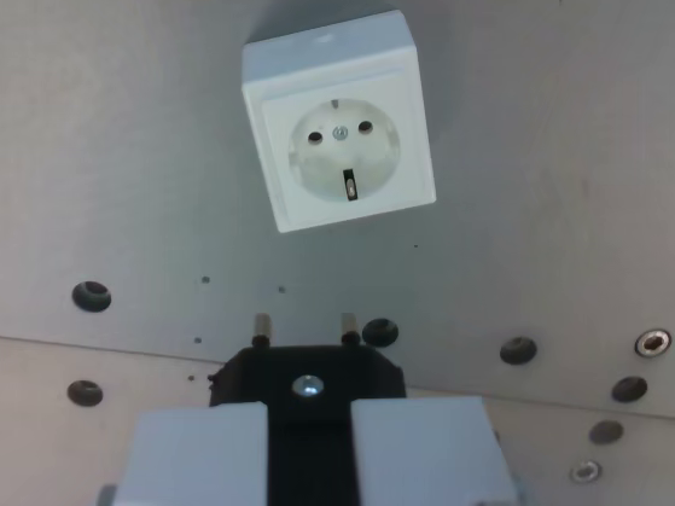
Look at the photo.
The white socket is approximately 6 centimeters in width.
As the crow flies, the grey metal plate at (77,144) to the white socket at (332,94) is 12 centimeters.
